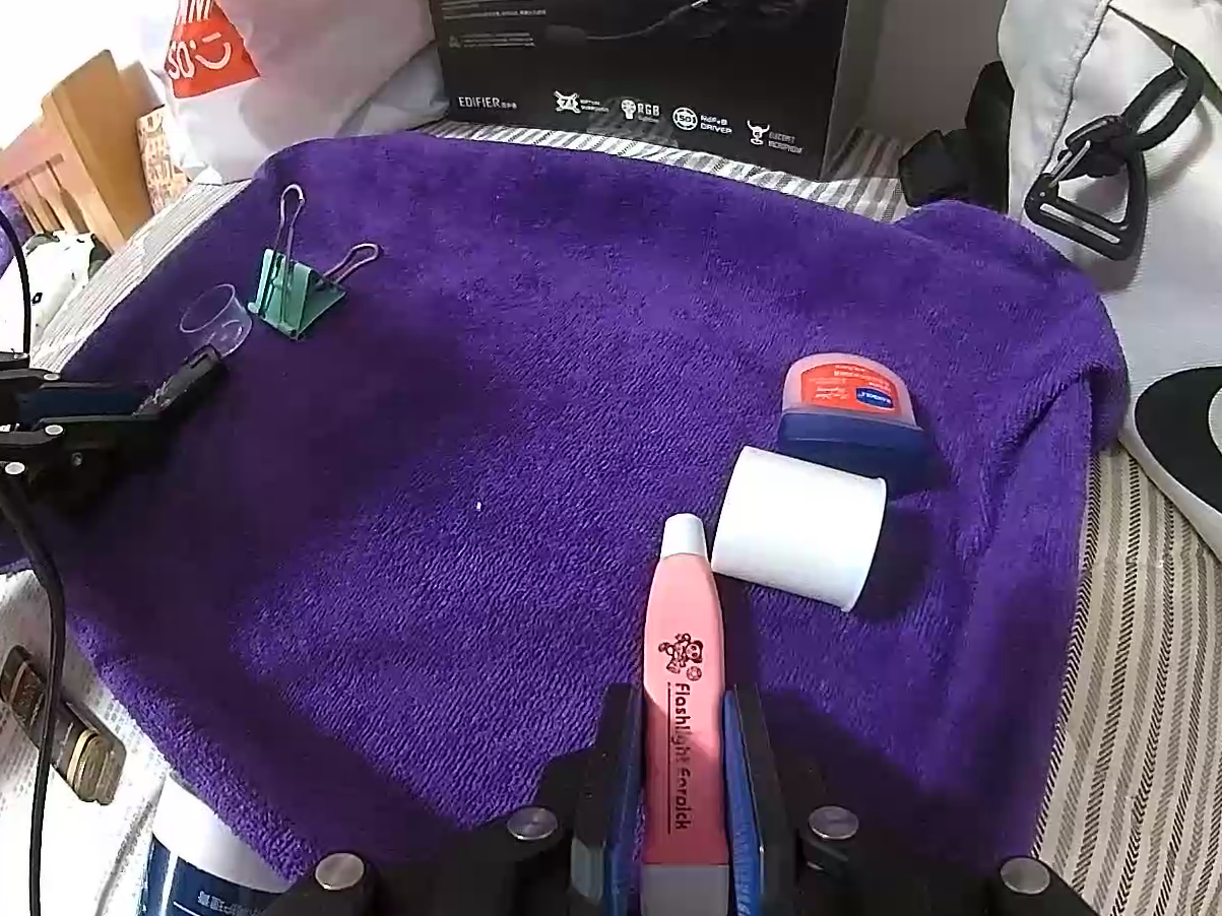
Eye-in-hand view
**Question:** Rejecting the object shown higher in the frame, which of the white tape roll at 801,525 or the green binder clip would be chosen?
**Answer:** The white tape roll

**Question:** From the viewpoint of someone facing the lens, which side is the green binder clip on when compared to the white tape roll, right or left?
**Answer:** Right

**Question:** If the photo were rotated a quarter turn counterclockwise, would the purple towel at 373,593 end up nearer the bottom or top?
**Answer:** Bottom

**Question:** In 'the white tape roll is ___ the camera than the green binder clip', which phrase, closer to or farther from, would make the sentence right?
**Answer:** Closer to

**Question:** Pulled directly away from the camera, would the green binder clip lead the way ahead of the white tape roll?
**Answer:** Yes

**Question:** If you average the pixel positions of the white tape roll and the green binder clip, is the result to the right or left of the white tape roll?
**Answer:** Left

